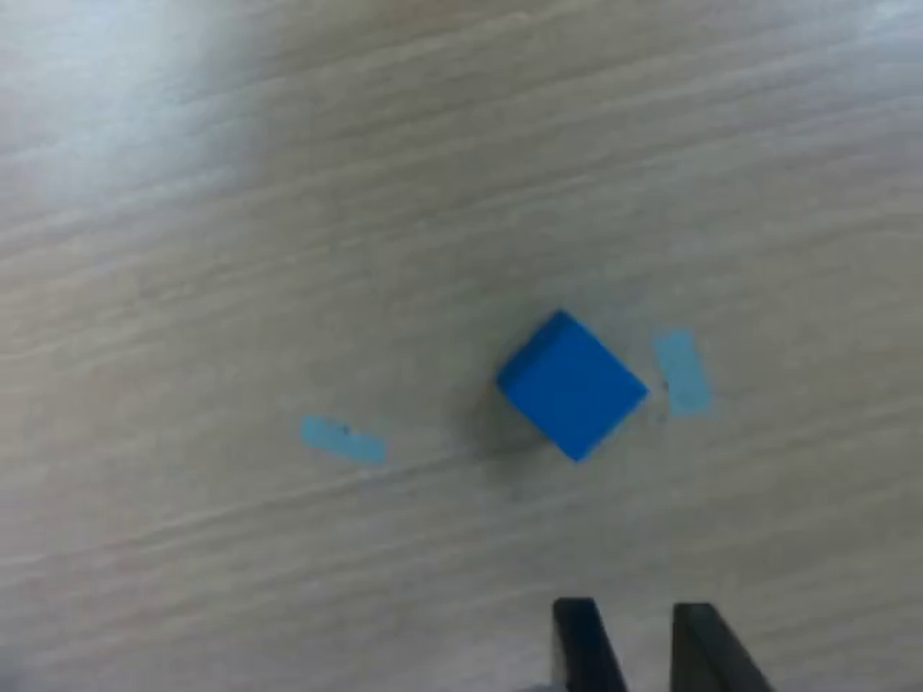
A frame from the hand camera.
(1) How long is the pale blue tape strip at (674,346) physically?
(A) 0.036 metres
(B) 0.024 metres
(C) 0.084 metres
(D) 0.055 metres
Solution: B
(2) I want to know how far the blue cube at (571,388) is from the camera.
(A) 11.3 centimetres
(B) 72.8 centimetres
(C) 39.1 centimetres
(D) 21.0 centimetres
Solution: D
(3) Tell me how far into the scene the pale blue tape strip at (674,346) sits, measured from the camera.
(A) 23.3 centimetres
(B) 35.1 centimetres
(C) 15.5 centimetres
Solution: A
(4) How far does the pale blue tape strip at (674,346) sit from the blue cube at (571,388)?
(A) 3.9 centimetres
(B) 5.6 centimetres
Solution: A
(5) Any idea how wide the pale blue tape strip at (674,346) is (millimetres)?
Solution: 10 millimetres.
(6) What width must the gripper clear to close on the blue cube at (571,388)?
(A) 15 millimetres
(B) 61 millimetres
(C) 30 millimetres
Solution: C
